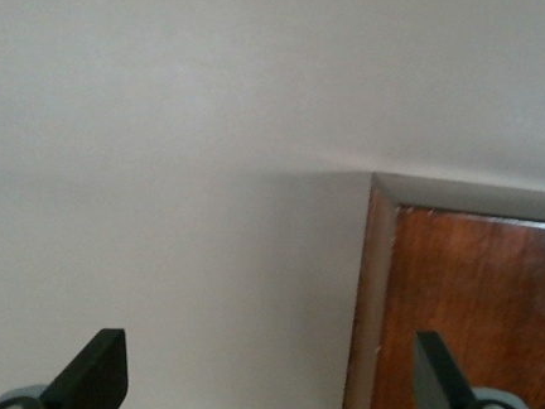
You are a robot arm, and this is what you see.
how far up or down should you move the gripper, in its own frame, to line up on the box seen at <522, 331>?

Down 3.0in

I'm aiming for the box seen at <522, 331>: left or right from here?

Right

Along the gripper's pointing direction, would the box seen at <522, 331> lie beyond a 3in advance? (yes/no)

Yes

